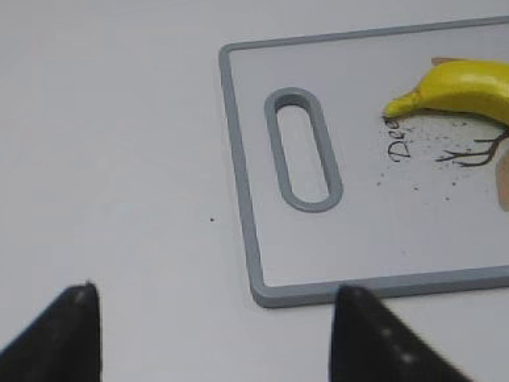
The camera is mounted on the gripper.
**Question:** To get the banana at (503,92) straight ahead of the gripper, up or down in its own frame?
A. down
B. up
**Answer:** A

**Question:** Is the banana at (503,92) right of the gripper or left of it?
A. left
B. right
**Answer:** B

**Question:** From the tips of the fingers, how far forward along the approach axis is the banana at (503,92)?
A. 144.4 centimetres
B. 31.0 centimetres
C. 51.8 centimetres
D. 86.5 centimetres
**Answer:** B

